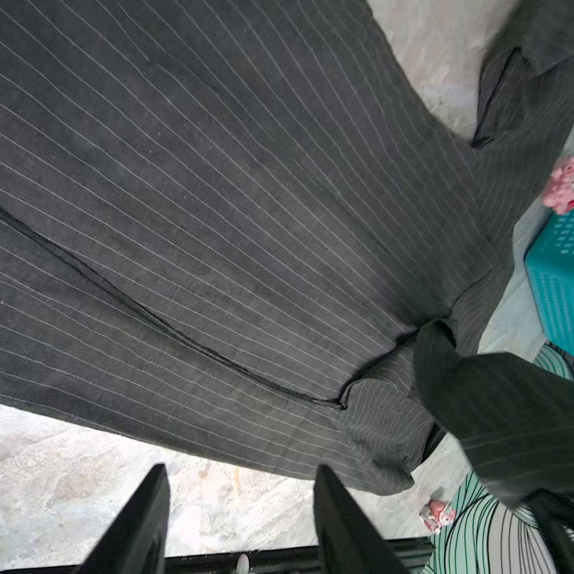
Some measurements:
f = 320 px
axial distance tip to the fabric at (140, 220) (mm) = 151
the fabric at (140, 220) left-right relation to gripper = left
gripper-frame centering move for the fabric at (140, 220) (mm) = left by 64, up by 34
